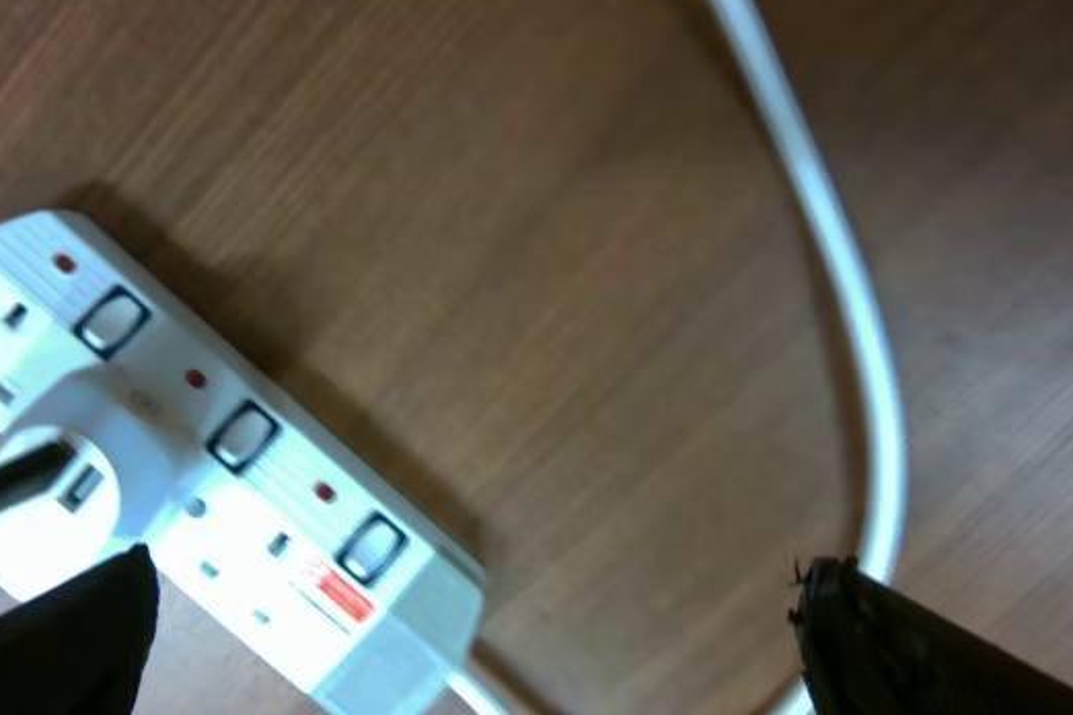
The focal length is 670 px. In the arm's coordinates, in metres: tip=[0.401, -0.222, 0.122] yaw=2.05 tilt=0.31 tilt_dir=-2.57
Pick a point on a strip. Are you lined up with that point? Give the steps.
Strip: at (249, 514)
Going straight down, the gripper lands at: (493, 400)
Offset right in the image: about -0.076 m
Offset up in the image: about -0.031 m
Image right, in the arm's axes = (cos(yaw), sin(yaw)) = (cos(2.05), sin(2.05)) = (-0.461, 0.887)
Image up, in the arm's axes = (-sin(yaw), cos(yaw)) = (-0.887, -0.461)
Move = offset right * image right + offset up * image up = -0.076 * (-0.461, 0.887) + (-0.031) * (-0.887, -0.461) = (0.063, -0.053) m
Target = tip + move = (0.401, -0.222) + (0.063, -0.053) = (0.464, -0.275) m
Distance to move = sqrt(0.063^2 + (-0.053)^2) = 0.082 m
Lined up (within 0.02 m)? 0.082 >= 0.02, so no
